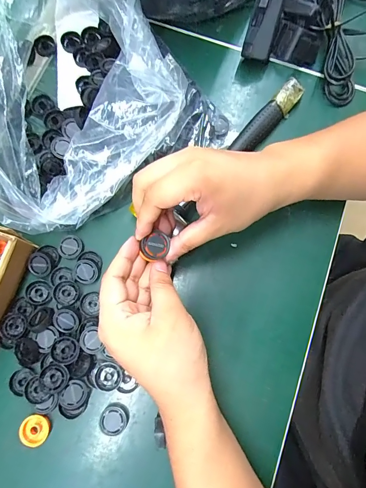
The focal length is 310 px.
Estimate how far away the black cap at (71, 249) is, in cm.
33.3
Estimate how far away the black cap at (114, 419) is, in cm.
29.6
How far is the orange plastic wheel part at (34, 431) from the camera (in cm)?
29.2
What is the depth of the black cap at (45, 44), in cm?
39.3
